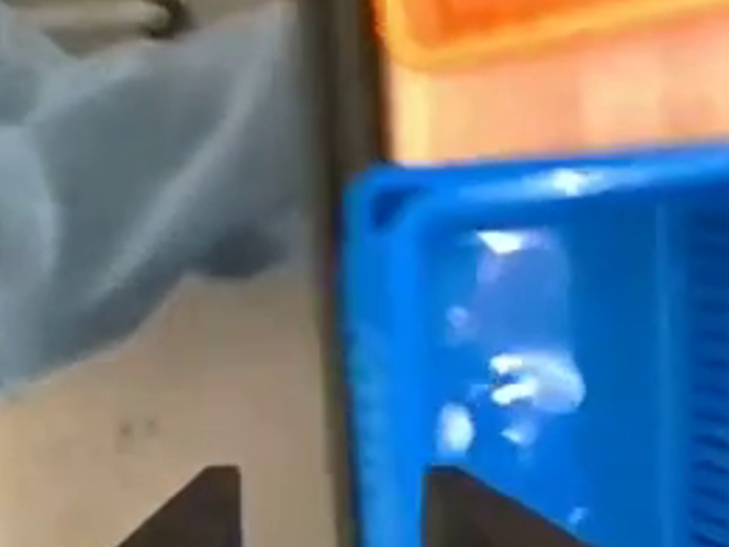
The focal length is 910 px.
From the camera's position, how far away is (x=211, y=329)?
102.9cm

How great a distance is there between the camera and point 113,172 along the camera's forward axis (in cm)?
47.3

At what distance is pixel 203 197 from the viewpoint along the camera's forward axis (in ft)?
1.684

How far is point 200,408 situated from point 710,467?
859mm

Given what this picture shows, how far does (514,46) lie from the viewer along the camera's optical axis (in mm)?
201

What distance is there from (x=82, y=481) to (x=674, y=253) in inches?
38.70

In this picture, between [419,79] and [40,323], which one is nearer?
[419,79]

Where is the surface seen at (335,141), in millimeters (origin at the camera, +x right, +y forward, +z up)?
(-9, 255, 36)

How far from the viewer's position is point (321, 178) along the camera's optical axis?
10.02 inches

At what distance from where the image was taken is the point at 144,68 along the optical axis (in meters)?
0.512

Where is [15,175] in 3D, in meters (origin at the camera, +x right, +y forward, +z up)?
(-0.167, 0.420, 0.047)

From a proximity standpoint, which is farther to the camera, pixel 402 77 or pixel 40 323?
pixel 40 323

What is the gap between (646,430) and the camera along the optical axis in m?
0.261

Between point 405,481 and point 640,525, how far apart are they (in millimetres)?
130

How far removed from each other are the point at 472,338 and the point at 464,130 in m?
0.058

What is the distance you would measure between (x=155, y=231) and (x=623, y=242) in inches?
11.82

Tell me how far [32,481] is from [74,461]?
70 mm

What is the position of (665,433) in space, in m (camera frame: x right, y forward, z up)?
(0.083, 0.261, -0.045)

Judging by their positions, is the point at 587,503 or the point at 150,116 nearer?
the point at 587,503

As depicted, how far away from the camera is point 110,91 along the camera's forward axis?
48.6cm

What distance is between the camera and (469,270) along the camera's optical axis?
24.6cm
